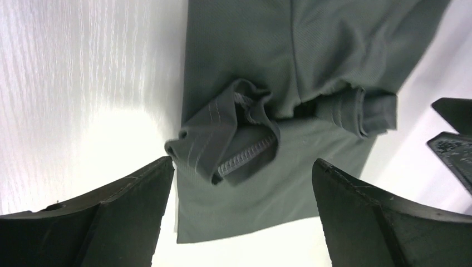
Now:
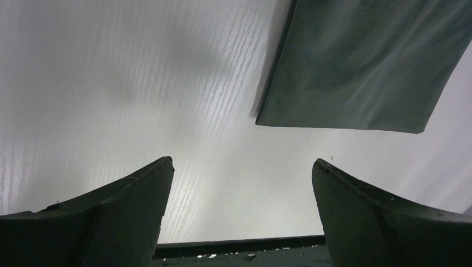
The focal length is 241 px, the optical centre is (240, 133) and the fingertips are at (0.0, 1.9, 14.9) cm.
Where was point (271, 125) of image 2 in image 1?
[192, 242]
